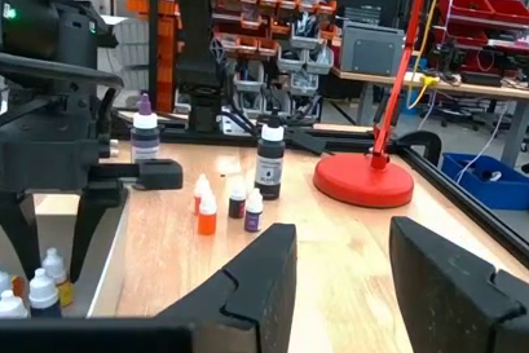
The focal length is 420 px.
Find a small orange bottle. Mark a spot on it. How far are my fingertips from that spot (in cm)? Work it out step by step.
Where the fingertips would meet: at (343, 234), depth ≈ 10.9 cm
Small orange bottle: at (207, 212), depth ≈ 44.0 cm
Ahead = object depth − fingertip depth = 44.0 − 10.9 = 33.1 cm
Right of the fingertips ≈ -11.1 cm
Down from the fingertips ≈ 3.3 cm
Distance = √(ahead² + right² + down²) = √(33.1² + (-11.1)² + 3.3²) = 35.1 cm
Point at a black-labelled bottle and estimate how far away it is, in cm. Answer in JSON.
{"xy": [270, 144], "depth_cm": 52.1}
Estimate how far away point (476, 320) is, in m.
0.06
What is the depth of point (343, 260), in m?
0.43
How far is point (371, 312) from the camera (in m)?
0.36
